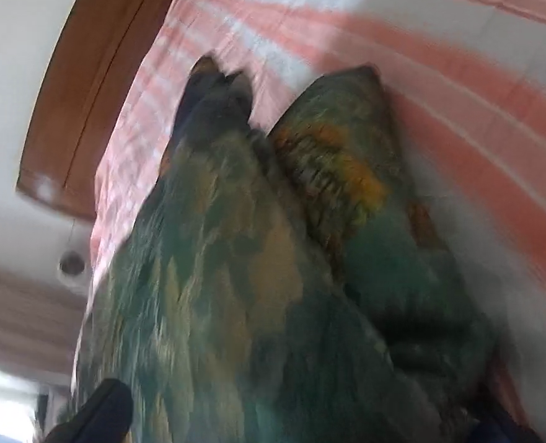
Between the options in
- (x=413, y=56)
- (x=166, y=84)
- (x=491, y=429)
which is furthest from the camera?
(x=166, y=84)

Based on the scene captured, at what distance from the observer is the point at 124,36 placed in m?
1.376

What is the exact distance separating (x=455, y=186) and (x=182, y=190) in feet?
0.345

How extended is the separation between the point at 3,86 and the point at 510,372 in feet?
6.840

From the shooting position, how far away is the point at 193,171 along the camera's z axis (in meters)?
0.156

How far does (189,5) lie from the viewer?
1191 mm

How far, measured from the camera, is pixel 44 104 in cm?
148.3

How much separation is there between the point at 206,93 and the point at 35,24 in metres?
1.779

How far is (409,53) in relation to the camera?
176 mm

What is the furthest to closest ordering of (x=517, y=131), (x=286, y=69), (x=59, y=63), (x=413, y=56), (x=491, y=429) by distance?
(x=59, y=63), (x=286, y=69), (x=413, y=56), (x=517, y=131), (x=491, y=429)

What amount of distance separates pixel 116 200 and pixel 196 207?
49.77 inches

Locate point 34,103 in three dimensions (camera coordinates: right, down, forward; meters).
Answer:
(-1.156, -0.612, 1.547)

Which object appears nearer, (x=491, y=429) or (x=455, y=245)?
(x=491, y=429)

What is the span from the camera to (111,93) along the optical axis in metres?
1.498

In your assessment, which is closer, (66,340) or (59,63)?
(59,63)

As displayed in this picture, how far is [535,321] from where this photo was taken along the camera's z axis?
8.3cm

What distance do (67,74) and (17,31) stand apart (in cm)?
39.4

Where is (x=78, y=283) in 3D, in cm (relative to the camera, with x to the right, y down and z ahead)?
(-112.4, 32.4, 198.3)

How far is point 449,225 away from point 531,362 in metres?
0.055

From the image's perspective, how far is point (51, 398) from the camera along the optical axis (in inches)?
70.86

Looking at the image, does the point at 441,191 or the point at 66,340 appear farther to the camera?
the point at 66,340

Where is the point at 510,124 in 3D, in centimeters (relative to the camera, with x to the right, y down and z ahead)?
(8.1, -3.6, 11.2)

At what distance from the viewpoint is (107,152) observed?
155.7cm
